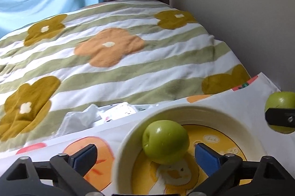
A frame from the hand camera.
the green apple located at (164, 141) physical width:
5.7 centimeters
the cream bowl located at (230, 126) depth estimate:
23.0 centimeters
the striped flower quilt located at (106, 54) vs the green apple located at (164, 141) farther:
the striped flower quilt
